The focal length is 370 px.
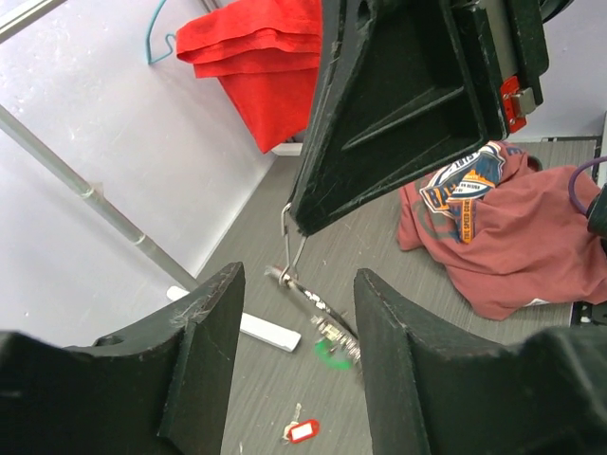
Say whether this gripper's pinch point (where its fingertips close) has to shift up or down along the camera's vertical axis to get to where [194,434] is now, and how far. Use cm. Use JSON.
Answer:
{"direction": "down", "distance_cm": 3.0}

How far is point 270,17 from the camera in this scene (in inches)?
25.36

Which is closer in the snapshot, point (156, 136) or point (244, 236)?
point (156, 136)

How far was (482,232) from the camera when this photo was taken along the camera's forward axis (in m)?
0.543

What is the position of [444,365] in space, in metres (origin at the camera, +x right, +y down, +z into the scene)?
(0.020, 0.020, 0.053)

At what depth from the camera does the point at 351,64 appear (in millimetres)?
126

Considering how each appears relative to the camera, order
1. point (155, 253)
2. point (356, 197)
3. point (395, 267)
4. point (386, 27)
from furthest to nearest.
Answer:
point (395, 267), point (155, 253), point (356, 197), point (386, 27)

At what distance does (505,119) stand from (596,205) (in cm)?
39.3

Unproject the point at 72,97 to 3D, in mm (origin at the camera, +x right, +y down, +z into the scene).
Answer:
(-407, -233, 646)

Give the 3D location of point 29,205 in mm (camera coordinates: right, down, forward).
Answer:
(-460, -40, 616)

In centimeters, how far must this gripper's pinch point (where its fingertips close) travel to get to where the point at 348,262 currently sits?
55.3

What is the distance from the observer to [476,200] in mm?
554

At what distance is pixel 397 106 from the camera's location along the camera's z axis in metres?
0.139

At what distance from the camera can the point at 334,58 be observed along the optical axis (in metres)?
0.141

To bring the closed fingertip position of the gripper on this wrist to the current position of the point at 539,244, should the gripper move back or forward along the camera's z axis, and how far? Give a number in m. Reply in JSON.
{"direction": "forward", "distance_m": 0.360}

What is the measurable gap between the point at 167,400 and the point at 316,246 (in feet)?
2.260

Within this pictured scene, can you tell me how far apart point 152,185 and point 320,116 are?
71.9 cm

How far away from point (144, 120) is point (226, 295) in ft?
2.455

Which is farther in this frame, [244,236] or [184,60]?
[244,236]

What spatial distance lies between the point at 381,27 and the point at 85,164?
69.9 centimetres

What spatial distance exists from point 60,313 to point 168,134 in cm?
41.0

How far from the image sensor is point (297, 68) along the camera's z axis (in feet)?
2.401

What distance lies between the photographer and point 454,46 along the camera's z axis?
0.125 m

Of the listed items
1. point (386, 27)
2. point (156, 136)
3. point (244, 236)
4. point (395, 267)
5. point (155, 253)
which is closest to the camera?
point (386, 27)

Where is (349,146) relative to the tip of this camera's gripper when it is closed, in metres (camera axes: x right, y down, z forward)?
(0.020, -0.048, -0.010)

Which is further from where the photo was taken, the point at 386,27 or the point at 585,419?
the point at 386,27

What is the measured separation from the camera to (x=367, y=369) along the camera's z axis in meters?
0.115
